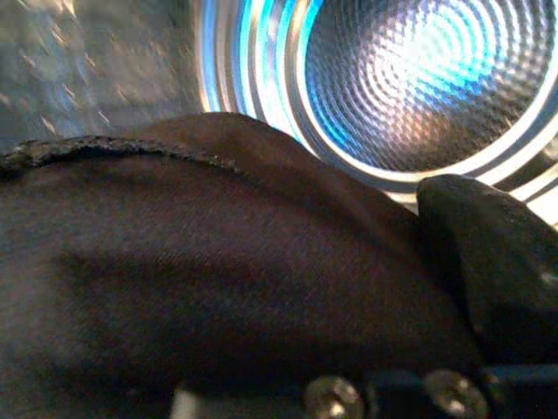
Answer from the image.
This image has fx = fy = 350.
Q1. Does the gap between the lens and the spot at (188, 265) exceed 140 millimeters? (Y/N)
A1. N

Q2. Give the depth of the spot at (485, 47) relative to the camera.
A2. Roughly 387 millimeters from the viewpoint.

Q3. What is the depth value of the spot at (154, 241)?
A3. The depth is 66 millimeters.

